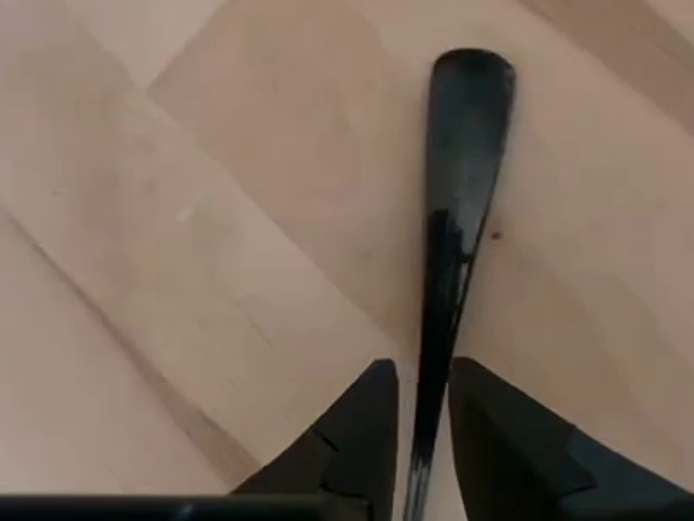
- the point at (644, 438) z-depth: 4.7 inches
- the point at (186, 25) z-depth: 5.4 inches
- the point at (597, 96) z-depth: 4.8 inches
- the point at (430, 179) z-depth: 4.8 inches
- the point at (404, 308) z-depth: 5.0 inches
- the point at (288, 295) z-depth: 5.2 inches
